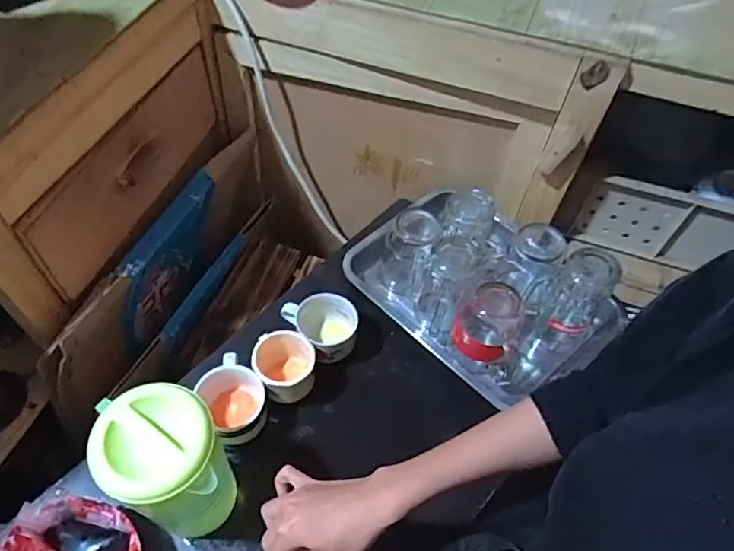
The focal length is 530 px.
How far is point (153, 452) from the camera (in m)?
0.501
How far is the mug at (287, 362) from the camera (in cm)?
68.7
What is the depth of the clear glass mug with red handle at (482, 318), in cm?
68.7
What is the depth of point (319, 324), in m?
0.685
